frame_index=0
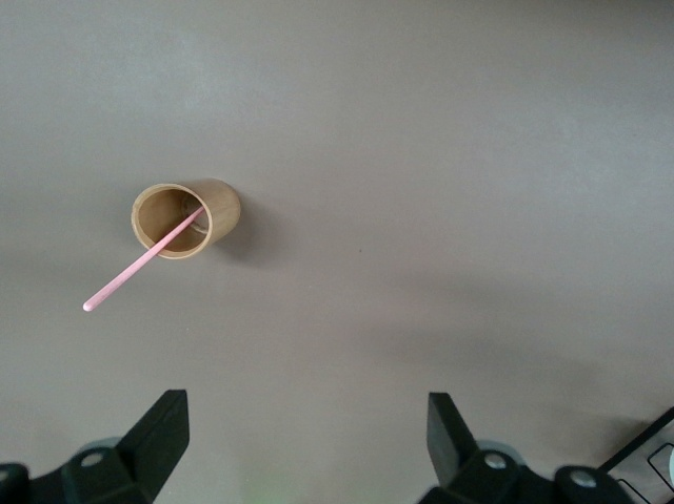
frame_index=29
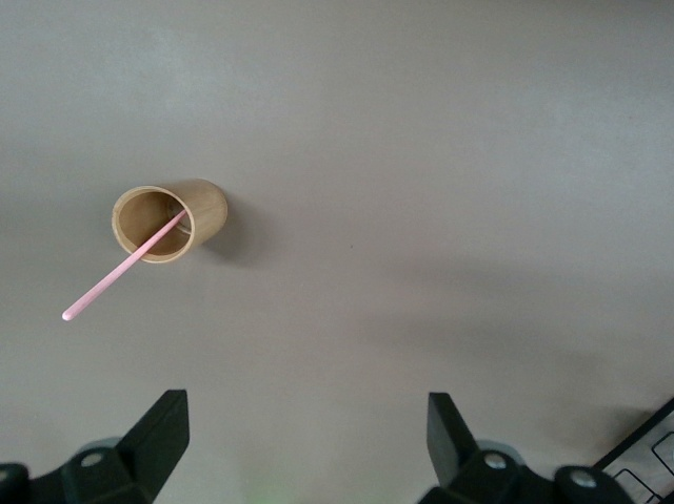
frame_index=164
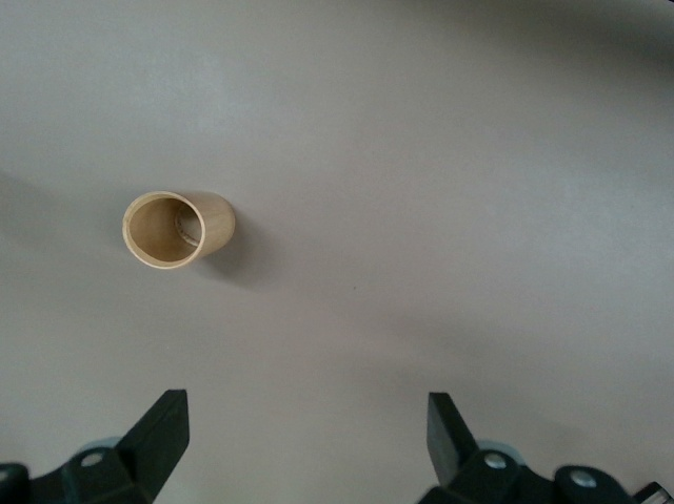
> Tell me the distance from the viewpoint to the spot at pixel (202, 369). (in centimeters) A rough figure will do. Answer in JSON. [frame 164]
{"result_cm": 57}
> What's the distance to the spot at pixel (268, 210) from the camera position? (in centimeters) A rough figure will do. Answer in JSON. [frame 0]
{"result_cm": 55}
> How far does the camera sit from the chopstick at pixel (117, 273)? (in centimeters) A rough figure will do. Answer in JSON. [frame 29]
{"result_cm": 39}
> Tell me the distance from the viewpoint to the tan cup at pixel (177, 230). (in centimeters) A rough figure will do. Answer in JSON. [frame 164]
{"result_cm": 54}
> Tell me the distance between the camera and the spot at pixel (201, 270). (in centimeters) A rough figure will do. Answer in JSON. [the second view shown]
{"result_cm": 56}
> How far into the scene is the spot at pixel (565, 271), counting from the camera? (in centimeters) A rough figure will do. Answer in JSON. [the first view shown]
{"result_cm": 57}
